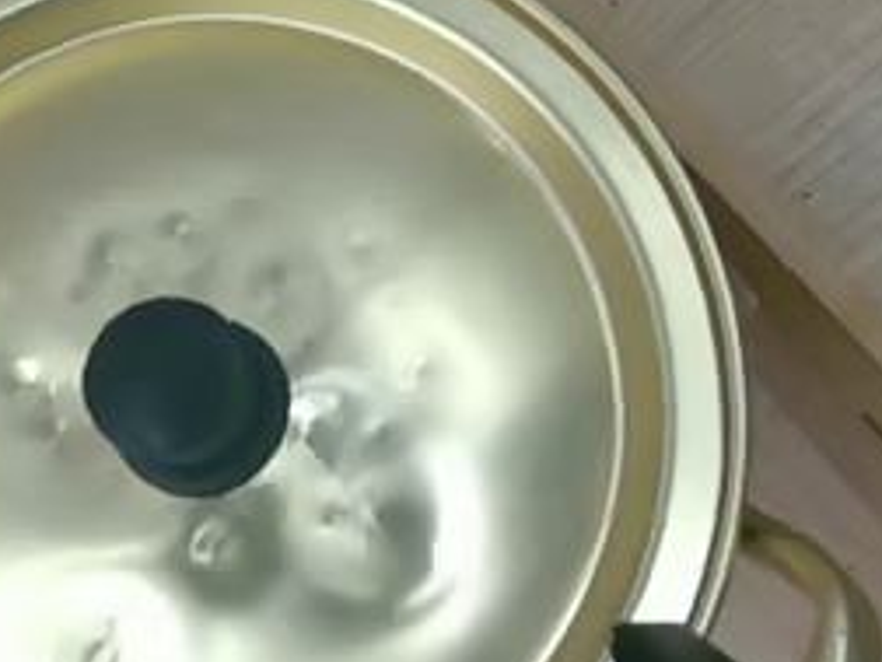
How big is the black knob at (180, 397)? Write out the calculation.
Physical size ≈ 2.5 cm
Edges: (121, 457), (247, 331)
Size in pixels = √((247 - 121)² + (457 - 331)²) = 178 px
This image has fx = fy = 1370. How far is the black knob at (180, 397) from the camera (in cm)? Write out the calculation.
Depth = focal length × physical size / size in pixels = 1370 × 2.5 / 178 = 19.2 cm
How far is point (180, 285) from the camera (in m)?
0.216
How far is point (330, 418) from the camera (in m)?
0.210
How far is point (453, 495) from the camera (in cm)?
21.0
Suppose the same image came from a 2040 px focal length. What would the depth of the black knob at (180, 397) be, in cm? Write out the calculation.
Depth = focal length × physical size / size in pixels = 2040 × 2.5 / 178 = 28.7 cm
